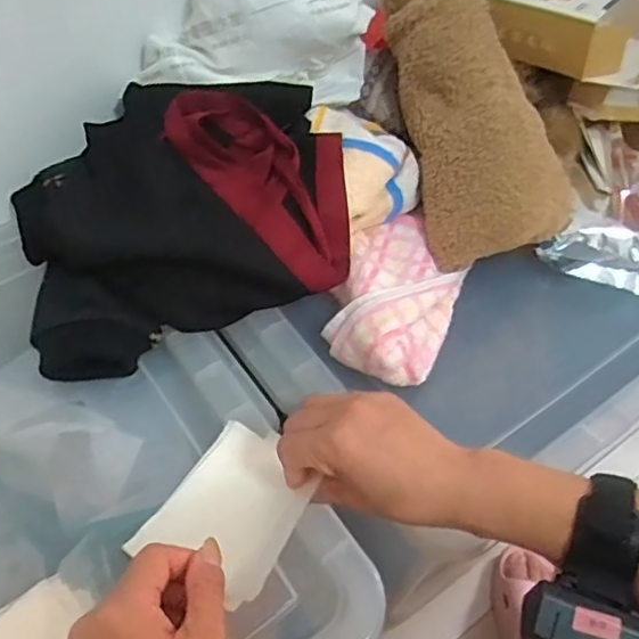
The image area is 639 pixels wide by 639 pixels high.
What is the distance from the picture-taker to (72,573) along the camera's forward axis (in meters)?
0.427

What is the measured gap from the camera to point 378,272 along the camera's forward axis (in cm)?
54.0

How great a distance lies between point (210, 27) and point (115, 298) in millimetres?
241

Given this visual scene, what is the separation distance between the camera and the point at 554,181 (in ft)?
1.795

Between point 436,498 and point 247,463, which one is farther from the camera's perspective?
point 247,463

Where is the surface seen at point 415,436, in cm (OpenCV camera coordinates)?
(5.7, 7.0, 38.7)

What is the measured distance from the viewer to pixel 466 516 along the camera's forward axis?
0.370 meters

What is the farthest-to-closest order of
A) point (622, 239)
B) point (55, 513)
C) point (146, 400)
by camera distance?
1. point (622, 239)
2. point (146, 400)
3. point (55, 513)

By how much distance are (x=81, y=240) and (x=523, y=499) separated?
1.281 ft

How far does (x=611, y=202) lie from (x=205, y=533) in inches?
18.00

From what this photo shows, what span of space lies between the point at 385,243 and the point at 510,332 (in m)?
0.256

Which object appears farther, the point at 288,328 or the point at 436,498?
the point at 288,328

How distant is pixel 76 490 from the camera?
477 mm

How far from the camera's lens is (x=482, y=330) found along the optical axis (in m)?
0.787

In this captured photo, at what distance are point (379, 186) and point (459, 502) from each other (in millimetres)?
282

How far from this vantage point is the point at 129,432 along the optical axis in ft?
1.665

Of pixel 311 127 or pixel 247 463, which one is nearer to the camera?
pixel 247 463

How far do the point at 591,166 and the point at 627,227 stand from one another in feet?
0.234

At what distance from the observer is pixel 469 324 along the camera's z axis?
795 millimetres

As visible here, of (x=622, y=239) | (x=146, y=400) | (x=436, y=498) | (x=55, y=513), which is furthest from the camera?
(x=622, y=239)

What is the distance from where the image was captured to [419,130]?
580mm

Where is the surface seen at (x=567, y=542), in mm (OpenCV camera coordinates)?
(138, 124, 354)

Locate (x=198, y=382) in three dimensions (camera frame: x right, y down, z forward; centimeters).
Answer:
(-9.8, 5.1, 53.4)
